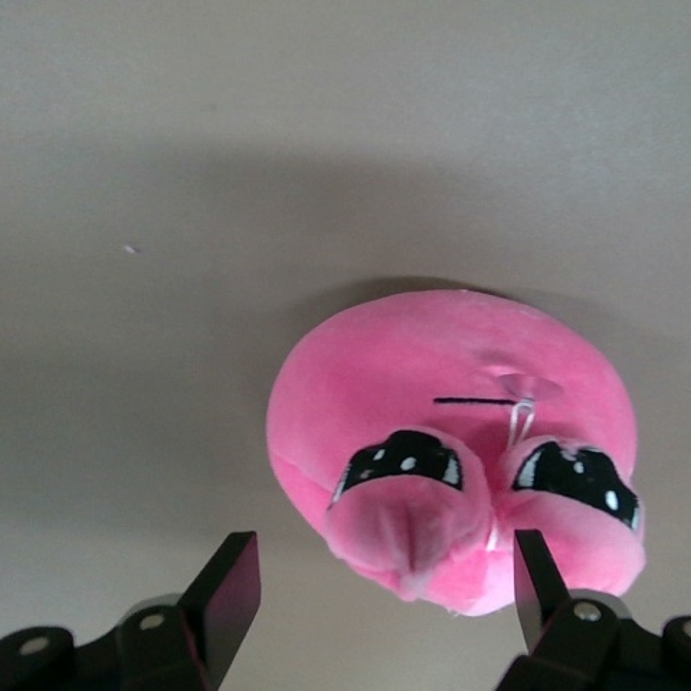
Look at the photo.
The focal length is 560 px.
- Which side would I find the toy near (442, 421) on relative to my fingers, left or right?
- Right.
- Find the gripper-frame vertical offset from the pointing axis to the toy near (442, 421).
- 0.9 in up.
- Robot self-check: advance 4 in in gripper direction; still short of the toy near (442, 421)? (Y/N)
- N.
